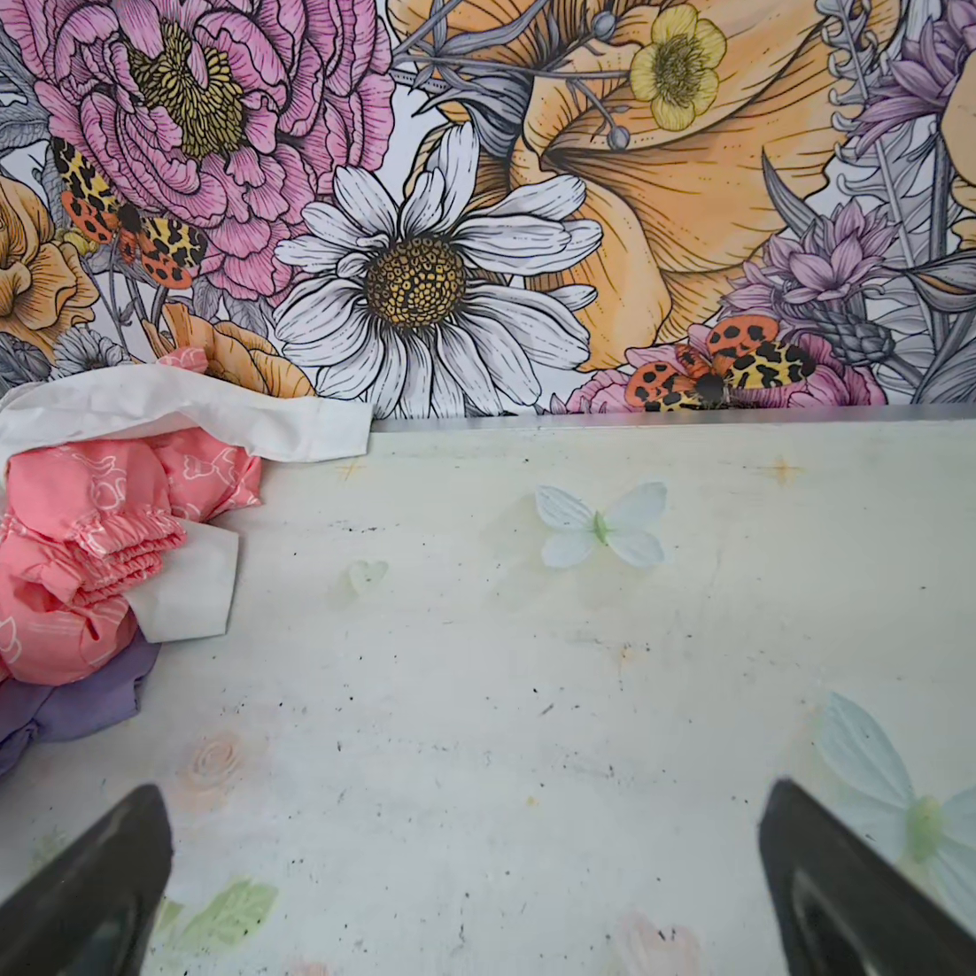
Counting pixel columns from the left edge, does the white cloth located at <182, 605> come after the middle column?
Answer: No
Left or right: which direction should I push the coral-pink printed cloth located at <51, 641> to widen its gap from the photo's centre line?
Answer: Left
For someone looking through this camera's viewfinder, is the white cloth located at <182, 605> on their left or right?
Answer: Left
